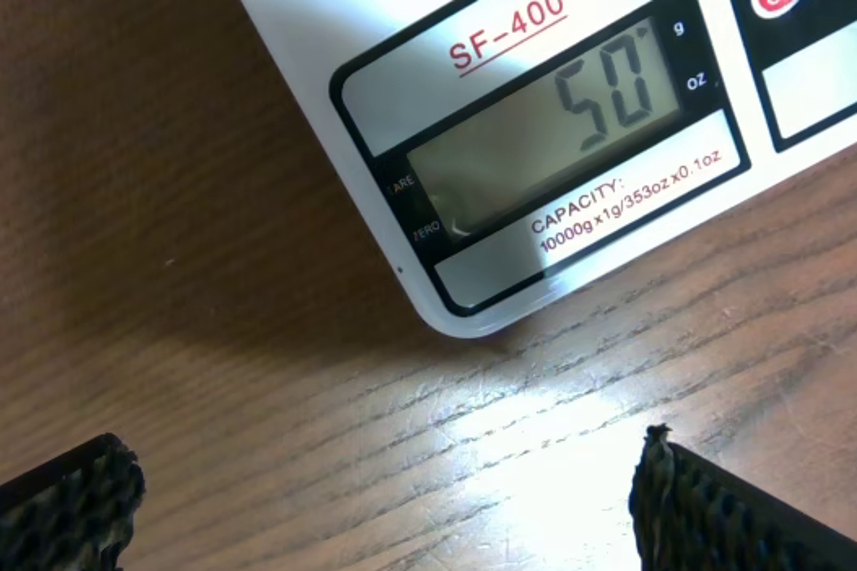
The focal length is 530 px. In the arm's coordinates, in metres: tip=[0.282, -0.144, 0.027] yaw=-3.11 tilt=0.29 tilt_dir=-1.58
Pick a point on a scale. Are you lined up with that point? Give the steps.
Scale: at (547, 124)
Spot straight below the gripper: (382, 395)
Error right in the picture: about 0.031 m
Error up in the picture: about 0.064 m
Picture right, in the arm's axes = (cos(yaw), sin(yaw)) = (cos(-3.11), sin(-3.11)) = (-1.000, -0.032)
Picture up, in the arm's axes = (-sin(yaw), cos(yaw)) = (0.032, -1.000)
Move = error right * picture right + error up * picture up = 0.031 * (-1.000, -0.032) + 0.064 * (0.032, -1.000) = (-0.029, -0.065) m
Goal = tip + move = (0.282, -0.144) + (-0.029, -0.065) = (0.253, -0.209) m
Length of the move = sqrt((-0.029)^2 + (-0.065)^2) = 0.071 m
Lined up (within 0.02 m)? 0.071 >= 0.02, so no
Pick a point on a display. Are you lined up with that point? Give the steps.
Display: at (584, 109)
Spot straight below the gripper: (382, 395)
Error right in the picture: about 0.038 m
Error up in the picture: about 0.067 m
Picture right, in the arm's axes = (cos(yaw), sin(yaw)) = (cos(-3.11), sin(-3.11)) = (-1.000, -0.032)
Picture up, in the arm's axes = (-sin(yaw), cos(yaw)) = (0.032, -1.000)
Move = error right * picture right + error up * picture up = 0.038 * (-1.000, -0.032) + 0.067 * (0.032, -1.000) = (-0.036, -0.068) m
Goal = tip + move = (0.282, -0.144) + (-0.036, -0.068) = (0.246, -0.212) m
Length of the move = sqrt((-0.036)^2 + (-0.068)^2) = 0.077 m
Lined up (within 0.02 m)? 0.077 >= 0.02, so no
